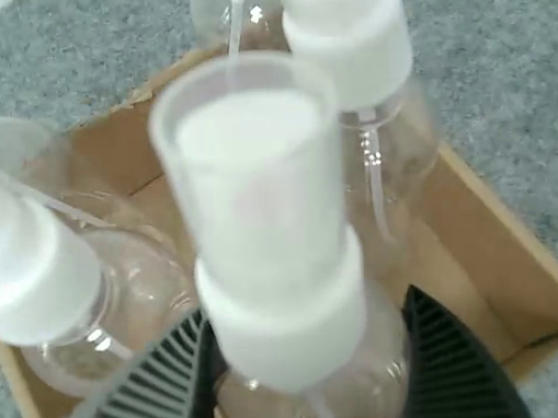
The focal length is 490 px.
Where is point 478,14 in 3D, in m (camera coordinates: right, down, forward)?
(0.107, -0.104, 0.267)

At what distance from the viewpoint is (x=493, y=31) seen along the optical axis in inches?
10.27

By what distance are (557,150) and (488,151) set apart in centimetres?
3.1

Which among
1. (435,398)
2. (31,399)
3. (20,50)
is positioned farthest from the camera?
(20,50)

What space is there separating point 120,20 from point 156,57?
1.49 inches

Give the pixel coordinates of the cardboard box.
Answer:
(510, 260)

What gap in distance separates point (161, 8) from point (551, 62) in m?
0.22

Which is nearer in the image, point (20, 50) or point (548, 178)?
point (548, 178)

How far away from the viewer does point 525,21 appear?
25.9 cm

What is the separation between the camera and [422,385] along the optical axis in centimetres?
8.9

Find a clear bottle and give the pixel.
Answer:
(312, 403)

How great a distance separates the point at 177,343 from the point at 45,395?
0.10 m

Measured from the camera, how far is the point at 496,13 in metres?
0.26

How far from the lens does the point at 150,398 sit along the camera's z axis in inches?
3.52

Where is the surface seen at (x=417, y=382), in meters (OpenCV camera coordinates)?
(0.026, 0.032, 0.090)

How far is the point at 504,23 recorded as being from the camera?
261 millimetres

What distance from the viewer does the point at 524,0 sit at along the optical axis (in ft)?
0.86

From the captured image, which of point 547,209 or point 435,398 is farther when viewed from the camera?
point 547,209

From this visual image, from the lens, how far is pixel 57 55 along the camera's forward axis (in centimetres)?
31.1
